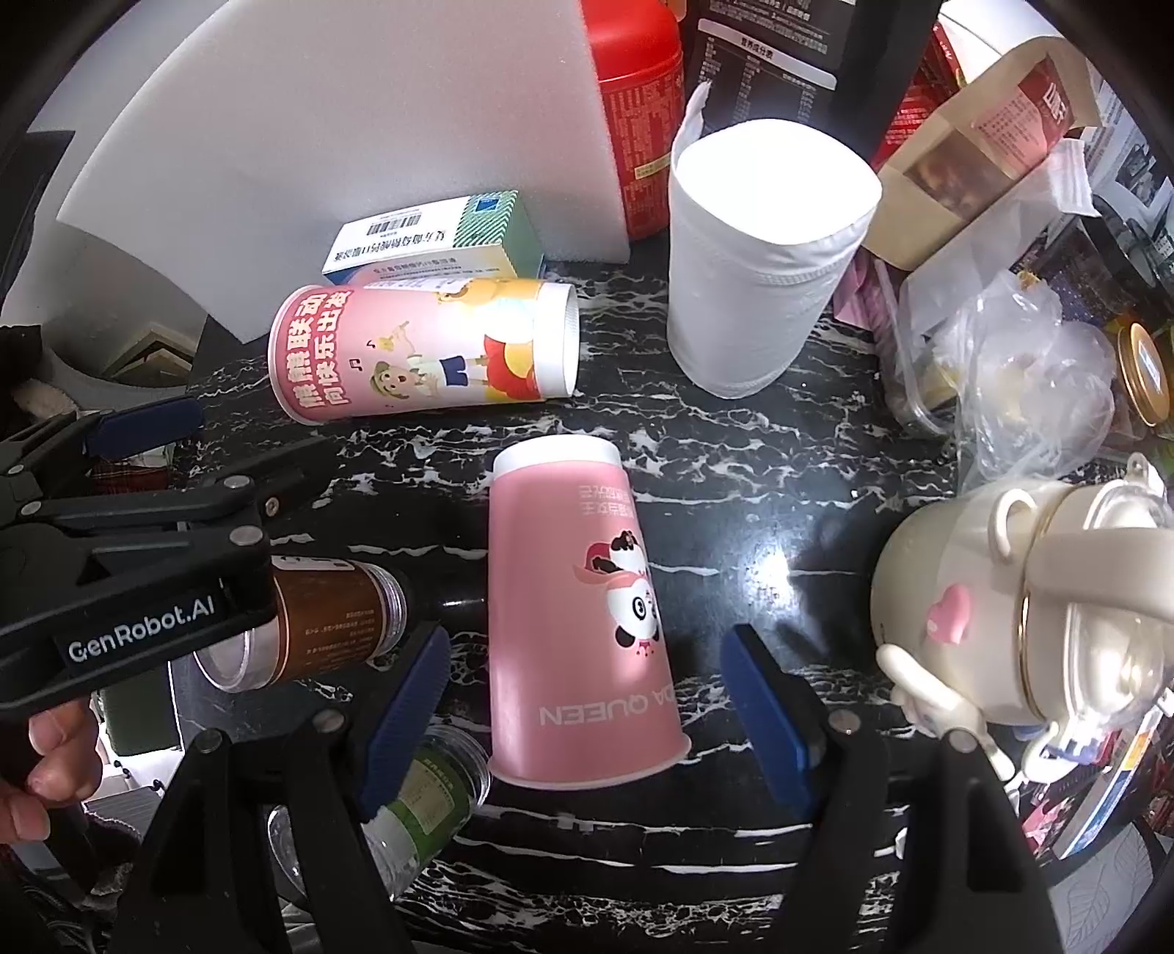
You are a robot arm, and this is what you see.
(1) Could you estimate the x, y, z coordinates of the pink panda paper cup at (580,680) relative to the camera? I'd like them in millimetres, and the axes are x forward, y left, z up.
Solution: (154, 1, -63)
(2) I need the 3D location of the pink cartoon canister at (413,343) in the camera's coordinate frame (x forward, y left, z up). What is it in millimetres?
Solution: (197, 83, 79)
